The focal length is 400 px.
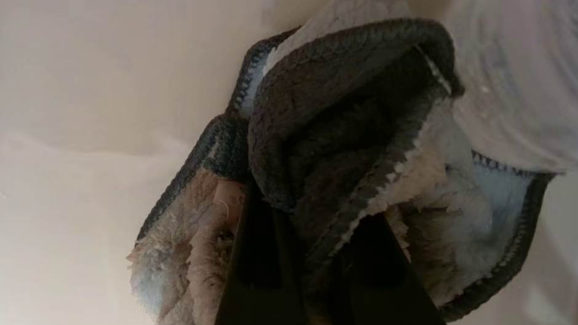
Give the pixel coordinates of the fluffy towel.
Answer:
(339, 144)

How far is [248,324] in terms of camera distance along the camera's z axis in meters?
0.074

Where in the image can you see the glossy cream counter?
[75,144]

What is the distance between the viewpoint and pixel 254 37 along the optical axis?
0.136 m

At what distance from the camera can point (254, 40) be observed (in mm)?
137

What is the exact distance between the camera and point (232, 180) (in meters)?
0.125

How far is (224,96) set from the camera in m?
0.137

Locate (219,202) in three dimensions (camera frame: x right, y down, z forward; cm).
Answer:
(-2.2, 1.3, 12.4)

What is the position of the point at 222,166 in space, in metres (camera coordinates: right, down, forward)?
(-0.021, 0.001, 0.126)

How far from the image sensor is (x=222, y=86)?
0.450 feet

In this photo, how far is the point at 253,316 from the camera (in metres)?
0.076

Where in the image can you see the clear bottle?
[561, 70]

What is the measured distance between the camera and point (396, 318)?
0.076m
